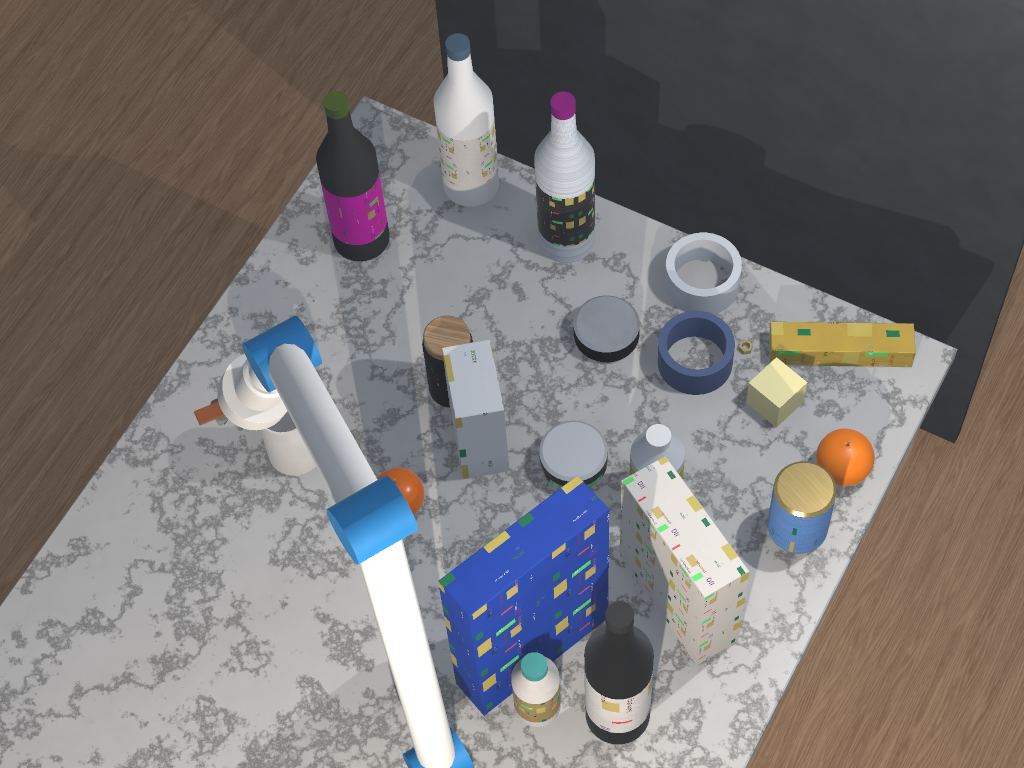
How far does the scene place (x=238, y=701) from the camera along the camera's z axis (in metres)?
2.37

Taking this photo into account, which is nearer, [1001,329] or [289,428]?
[289,428]

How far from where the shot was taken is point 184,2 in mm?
3696

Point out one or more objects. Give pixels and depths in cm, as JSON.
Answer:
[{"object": "bottle", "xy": [536, 690], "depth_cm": 225.1}]

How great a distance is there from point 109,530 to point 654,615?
684 millimetres

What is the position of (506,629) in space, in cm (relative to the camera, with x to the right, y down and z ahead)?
(-0.6, 26.9, 218.5)

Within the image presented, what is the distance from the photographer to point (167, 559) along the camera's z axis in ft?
8.07

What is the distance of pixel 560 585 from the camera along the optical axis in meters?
2.20

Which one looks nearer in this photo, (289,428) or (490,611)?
(490,611)

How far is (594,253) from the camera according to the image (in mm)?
2653

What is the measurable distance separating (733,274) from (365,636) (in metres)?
0.66

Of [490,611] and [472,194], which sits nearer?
[490,611]

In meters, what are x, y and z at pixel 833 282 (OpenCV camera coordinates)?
(0.482, -0.152, 2.989)

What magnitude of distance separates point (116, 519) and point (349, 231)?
47.6 centimetres

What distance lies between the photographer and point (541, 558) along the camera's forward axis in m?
2.11

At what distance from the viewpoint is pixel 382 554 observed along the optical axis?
1.73 meters

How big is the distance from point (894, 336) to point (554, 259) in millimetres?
457

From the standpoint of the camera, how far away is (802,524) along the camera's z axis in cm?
235.5
